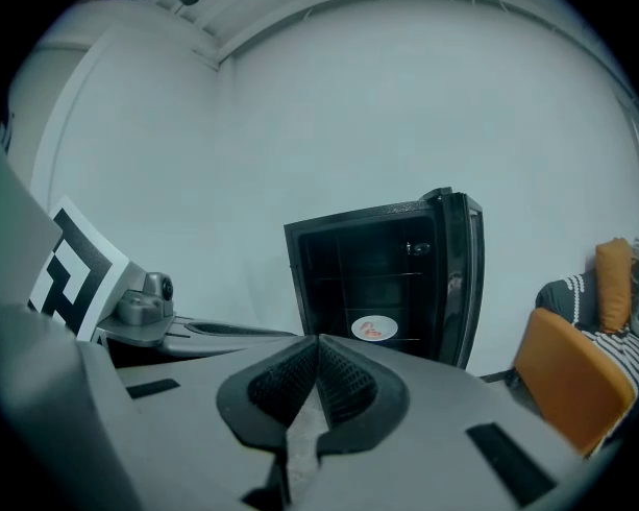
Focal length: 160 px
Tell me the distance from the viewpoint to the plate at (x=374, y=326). Looks like 50.9 cm.
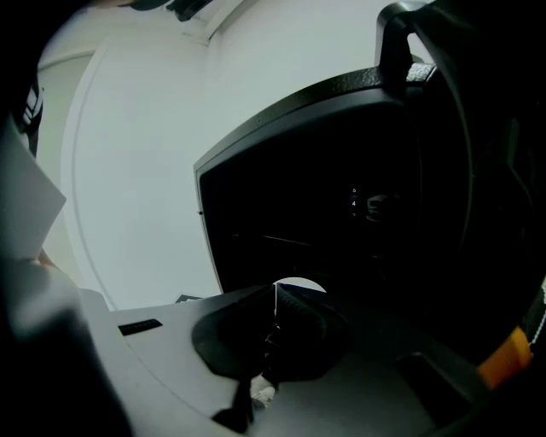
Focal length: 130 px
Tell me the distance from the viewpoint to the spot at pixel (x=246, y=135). Looks like 13.5 cm.
